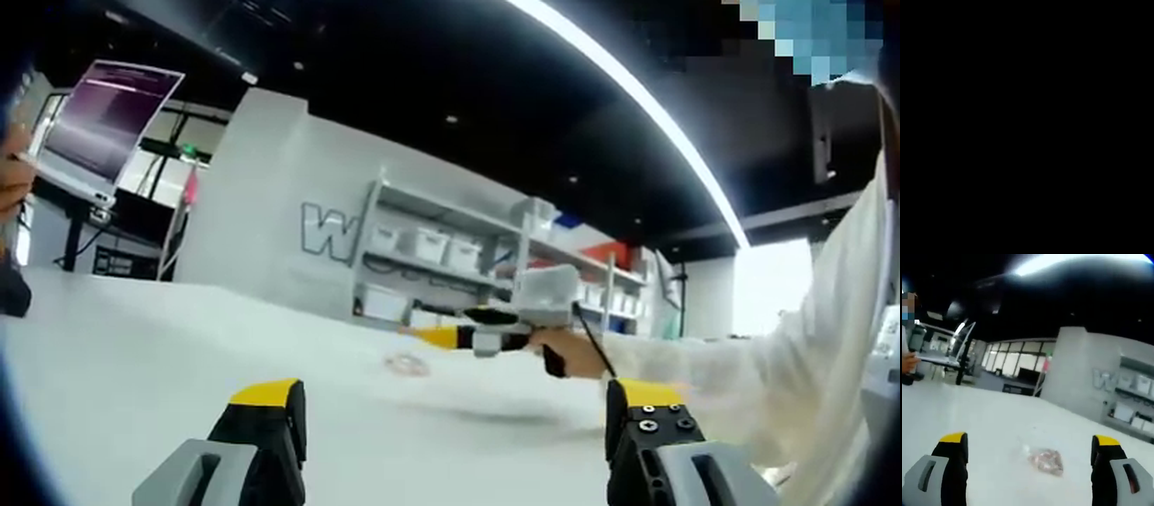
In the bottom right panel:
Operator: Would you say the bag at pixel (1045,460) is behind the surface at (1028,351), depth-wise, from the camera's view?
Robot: no
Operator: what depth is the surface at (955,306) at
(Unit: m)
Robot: Approximately 0.574 metres.
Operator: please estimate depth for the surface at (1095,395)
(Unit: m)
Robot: 2.133 metres.
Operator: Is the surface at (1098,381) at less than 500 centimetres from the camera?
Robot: yes
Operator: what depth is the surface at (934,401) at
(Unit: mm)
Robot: 276 millimetres from the camera.
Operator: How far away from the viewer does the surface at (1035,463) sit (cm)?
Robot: The surface at (1035,463) sits about 19.2 centimetres away.
